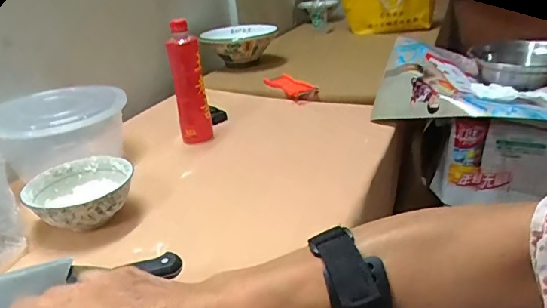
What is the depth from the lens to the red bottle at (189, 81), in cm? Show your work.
Edges: (178, 18), (198, 143)
True span across the line of sight ≈ 24.1 cm
Span in the image = sqrt((198 - 178)^2 + (143 - 18)^2) = 127 px
Focal length ≈ 440 px
Distance = focal length * true span / span in the image = 440 * 24.1 / 127 = 83.5 cm
